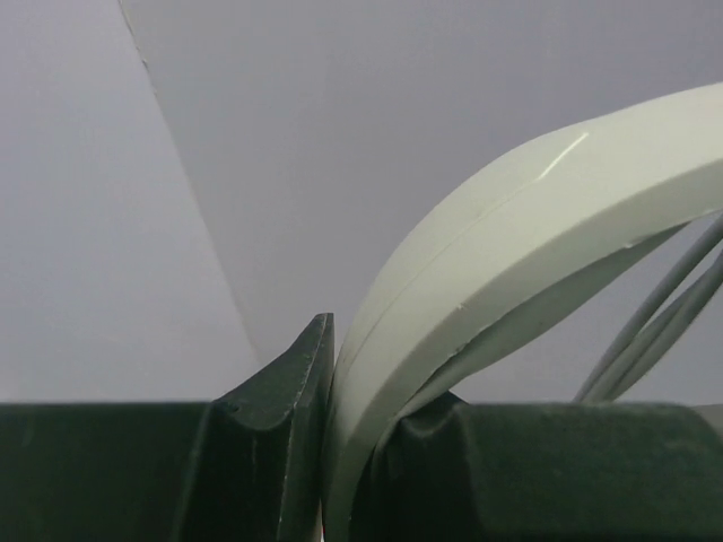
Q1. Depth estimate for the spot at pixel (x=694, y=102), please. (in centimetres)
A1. Approximately 6.9 centimetres

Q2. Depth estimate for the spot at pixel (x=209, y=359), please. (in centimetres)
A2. Approximately 59.8 centimetres

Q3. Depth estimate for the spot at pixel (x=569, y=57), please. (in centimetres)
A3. Approximately 31.9 centimetres

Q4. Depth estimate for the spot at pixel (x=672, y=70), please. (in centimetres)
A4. Approximately 30.0 centimetres

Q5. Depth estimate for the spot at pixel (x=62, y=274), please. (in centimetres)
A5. Approximately 40.1 centimetres

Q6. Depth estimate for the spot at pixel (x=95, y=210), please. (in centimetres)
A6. Approximately 42.2 centimetres

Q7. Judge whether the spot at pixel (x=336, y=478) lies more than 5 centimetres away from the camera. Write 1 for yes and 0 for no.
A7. 1

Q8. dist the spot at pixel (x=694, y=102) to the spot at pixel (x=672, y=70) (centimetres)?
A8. Approximately 30.5 centimetres

